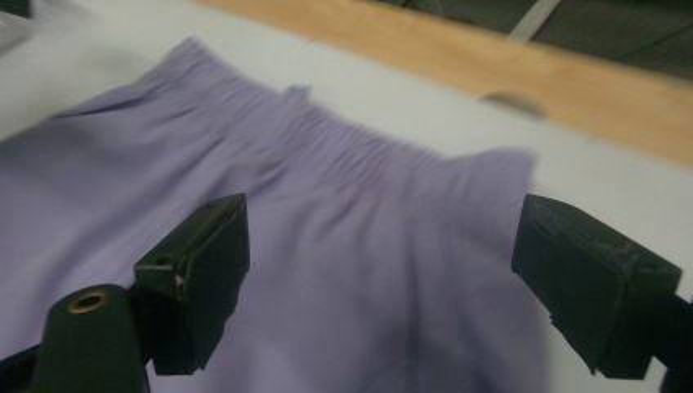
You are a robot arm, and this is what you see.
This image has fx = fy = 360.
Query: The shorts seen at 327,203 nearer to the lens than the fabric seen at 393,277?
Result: No.
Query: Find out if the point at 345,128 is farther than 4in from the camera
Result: Yes.
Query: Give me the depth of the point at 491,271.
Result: 0.154m.
